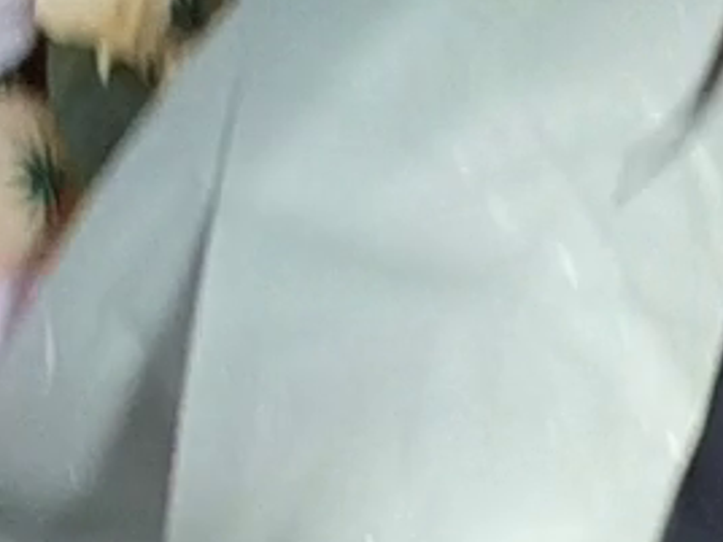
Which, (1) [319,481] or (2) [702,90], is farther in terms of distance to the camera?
(2) [702,90]

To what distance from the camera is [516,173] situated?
0.737 ft

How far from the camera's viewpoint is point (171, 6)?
22.1 cm

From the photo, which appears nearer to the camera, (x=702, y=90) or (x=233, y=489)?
(x=233, y=489)

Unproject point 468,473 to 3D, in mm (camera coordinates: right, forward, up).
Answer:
(22, 192, -44)

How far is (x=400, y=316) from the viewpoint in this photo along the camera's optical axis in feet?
0.67

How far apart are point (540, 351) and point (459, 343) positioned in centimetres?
2.2

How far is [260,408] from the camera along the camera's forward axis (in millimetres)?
185

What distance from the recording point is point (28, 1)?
0.25 metres

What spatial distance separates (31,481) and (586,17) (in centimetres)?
18.3

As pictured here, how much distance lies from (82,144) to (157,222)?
4.0cm

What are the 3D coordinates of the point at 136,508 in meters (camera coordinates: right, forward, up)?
(-0.058, 0.223, -0.061)

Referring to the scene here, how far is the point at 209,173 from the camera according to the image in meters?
0.20

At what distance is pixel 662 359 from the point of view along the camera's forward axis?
213mm

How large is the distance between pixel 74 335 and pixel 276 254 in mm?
53

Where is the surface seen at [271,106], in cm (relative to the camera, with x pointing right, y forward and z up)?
(-2.1, 20.5, 3.7)

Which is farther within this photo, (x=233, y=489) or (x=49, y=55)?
(x=49, y=55)

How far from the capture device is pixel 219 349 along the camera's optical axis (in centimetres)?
18.7

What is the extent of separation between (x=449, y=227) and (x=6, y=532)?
0.14 metres

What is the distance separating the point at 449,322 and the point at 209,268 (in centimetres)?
5.6

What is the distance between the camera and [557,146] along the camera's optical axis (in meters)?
0.22
